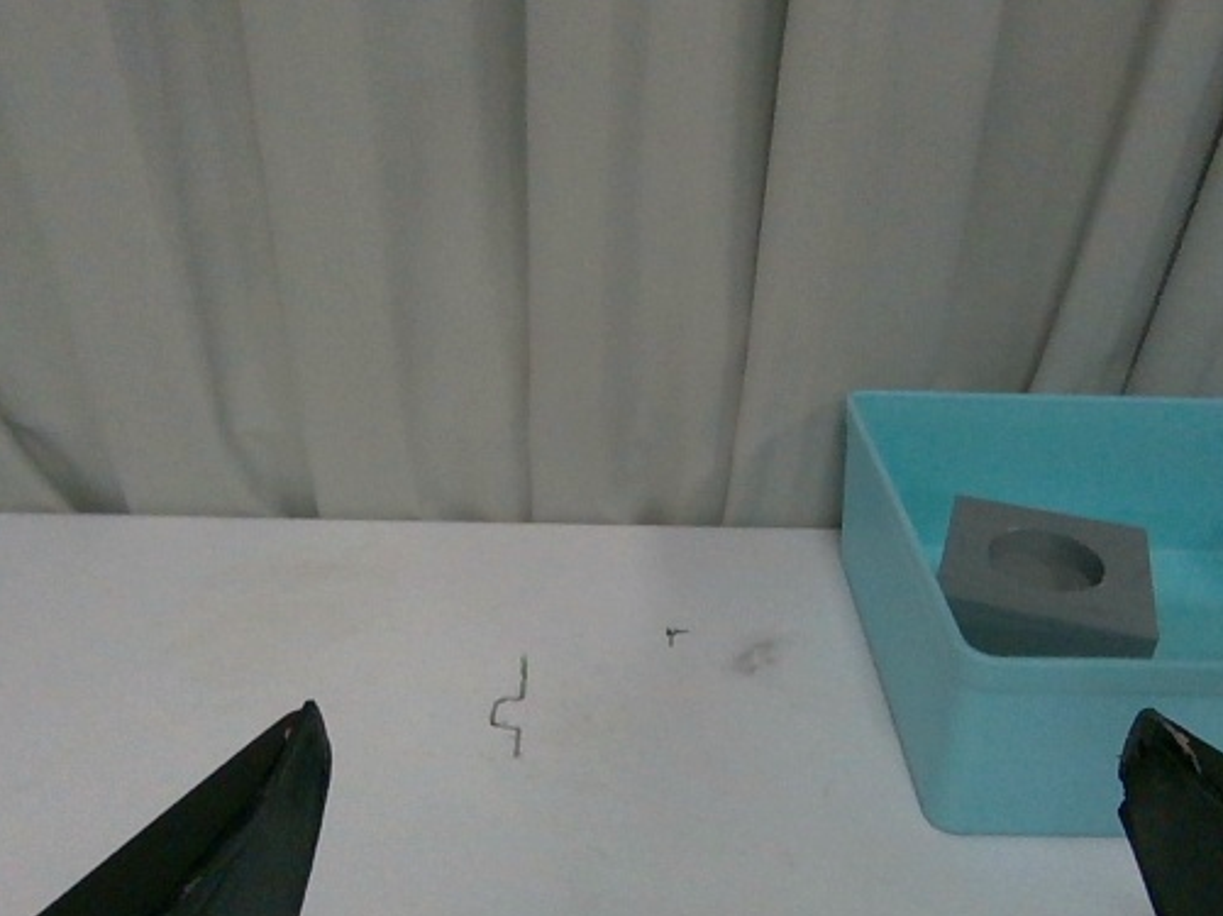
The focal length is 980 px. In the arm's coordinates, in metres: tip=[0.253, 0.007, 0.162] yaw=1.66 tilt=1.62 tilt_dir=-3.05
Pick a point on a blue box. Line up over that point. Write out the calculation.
Blue box: pixel (963, 719)
Going straight down, the gripper lands: below the image
Gap right in the image ≈ 0.129 m
Gap up in the image ≈ 0.209 m
Image right, in the arm's axes = (cos(yaw), sin(yaw)) = (cos(1.66), sin(1.66)) = (-0.089, 0.996)
Image up, in the arm's axes = (-sin(yaw), cos(yaw)) = (-0.996, -0.089)
Move = gap right × image right + gap up × image up = 0.129 × (-0.089, 0.996) + 0.209 × (-0.996, -0.089) = (-0.220, 0.110) m
Target = tip + move = (0.253, 0.007) + (-0.220, 0.110) = (0.033, 0.117) m
Length of the move = √((-0.220)² + 0.110²) = 0.246 m
Lined up before the move (within 0.02 m)? 0.246 ≥ 0.02, so no
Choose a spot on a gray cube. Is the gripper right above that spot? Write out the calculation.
Gray cube: pixel (1038, 580)
Going straight down, the gripper lands: below the image
Gap right in the image ≈ 0.188 m
Gap up in the image ≈ 0.294 m
Image right, in the arm's axes = (cos(yaw), sin(yaw)) = (cos(1.66), sin(1.66)) = (-0.089, 0.996)
Image up, in the arm's axes = (-sin(yaw), cos(yaw)) = (-0.996, -0.089)
Move = gap right × image right + gap up × image up = 0.188 × (-0.089, 0.996) + 0.294 × (-0.996, -0.089) = (-0.310, 0.161) m
Target = tip + move = (0.253, 0.007) + (-0.310, 0.161) = (-0.057, 0.168) m
Length of the move = √((-0.310)² + 0.161²) = 0.349 m
Lined up (within 0.02 m)? 0.349 ≥ 0.02, so no
